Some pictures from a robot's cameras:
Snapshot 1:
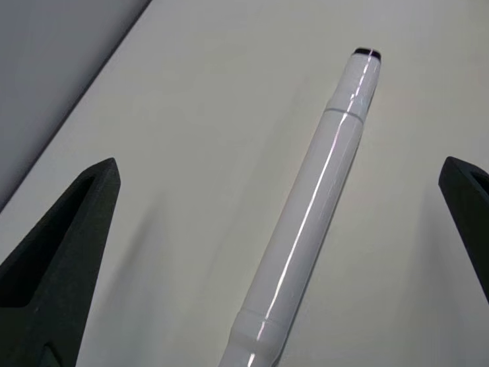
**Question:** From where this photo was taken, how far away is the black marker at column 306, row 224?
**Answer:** 156 mm

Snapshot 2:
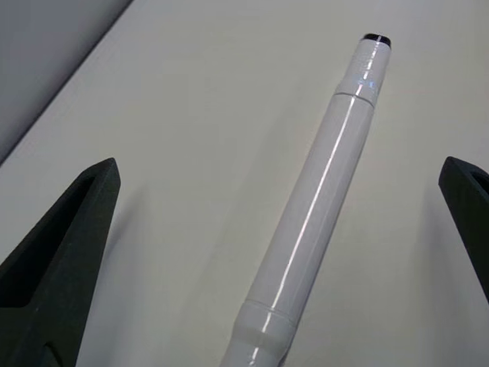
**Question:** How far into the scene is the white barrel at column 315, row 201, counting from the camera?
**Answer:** 145 mm

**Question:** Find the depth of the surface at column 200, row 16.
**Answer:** 208 mm

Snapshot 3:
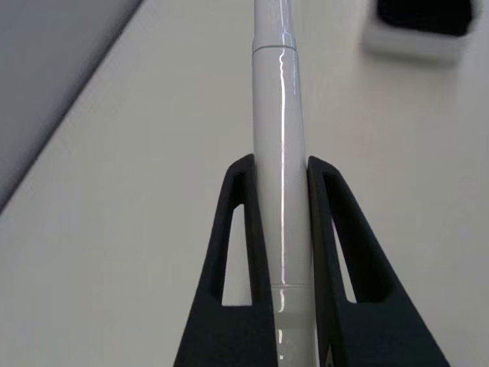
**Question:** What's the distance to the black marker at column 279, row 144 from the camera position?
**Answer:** 129 mm

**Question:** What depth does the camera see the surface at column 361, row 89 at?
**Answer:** 244 mm

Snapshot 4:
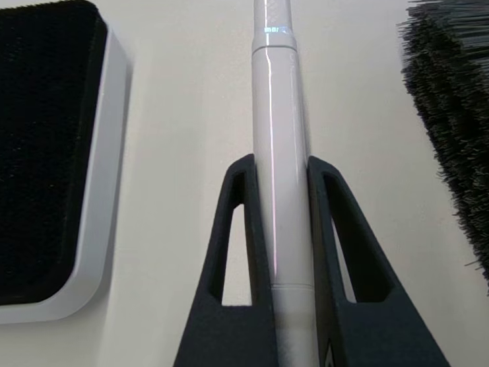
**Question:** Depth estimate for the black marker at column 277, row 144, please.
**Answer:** 128 mm

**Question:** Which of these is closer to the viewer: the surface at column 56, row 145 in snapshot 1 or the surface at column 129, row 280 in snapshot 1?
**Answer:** the surface at column 129, row 280 in snapshot 1

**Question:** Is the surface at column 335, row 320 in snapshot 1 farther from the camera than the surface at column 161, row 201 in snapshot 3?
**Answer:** no

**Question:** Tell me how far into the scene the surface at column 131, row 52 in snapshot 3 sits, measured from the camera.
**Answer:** 276 mm

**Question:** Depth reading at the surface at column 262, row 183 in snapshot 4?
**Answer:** 123 mm

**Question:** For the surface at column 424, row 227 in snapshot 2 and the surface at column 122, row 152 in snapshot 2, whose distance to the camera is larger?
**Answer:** the surface at column 122, row 152 in snapshot 2

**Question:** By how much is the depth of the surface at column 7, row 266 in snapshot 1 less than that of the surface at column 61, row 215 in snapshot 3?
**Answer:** 137 mm

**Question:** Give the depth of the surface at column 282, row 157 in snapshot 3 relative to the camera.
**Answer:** 127 mm

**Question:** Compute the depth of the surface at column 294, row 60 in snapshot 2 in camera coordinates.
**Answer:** 189 mm

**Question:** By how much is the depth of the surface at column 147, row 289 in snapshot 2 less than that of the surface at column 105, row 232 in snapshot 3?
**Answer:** 70 mm

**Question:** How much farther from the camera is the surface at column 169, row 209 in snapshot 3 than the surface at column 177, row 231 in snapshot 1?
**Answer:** 50 mm

